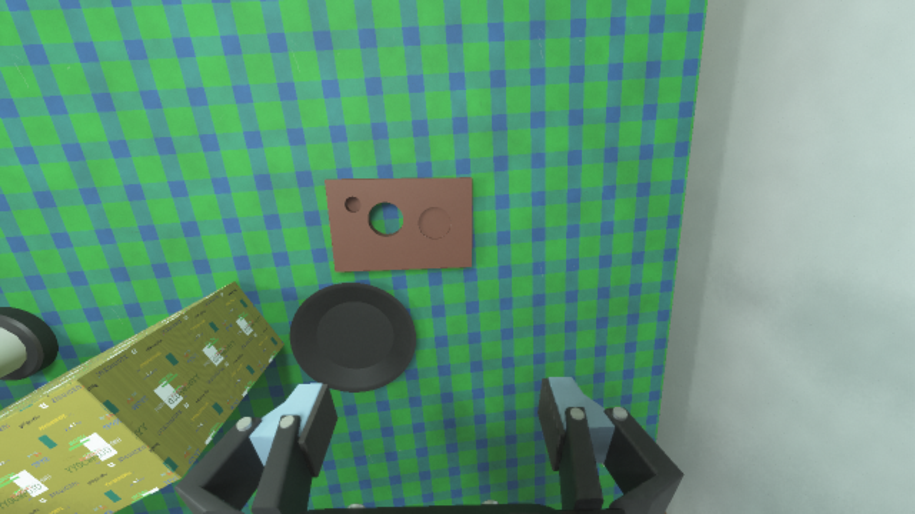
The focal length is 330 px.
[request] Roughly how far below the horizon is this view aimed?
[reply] approx. 73°
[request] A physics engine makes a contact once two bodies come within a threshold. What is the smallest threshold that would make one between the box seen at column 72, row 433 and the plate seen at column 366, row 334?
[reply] approx. 13mm
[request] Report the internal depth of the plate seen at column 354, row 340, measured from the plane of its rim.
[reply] approx. 10mm
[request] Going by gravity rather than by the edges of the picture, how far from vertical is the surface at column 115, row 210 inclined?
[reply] approx. 90°
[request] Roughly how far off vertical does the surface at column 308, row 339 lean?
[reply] approx. 69°
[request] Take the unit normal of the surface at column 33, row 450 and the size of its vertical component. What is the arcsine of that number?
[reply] approx. 90°
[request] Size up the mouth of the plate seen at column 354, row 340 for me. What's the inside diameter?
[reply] approx. 153mm
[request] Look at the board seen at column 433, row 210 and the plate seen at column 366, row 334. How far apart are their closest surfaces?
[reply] approx. 15mm
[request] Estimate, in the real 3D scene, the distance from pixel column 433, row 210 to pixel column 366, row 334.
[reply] approx. 192mm
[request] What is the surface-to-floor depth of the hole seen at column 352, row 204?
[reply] approx. 11mm
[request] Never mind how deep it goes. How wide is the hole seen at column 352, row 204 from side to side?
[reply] approx. 19mm
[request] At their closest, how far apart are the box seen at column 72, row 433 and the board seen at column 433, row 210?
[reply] approx. 118mm
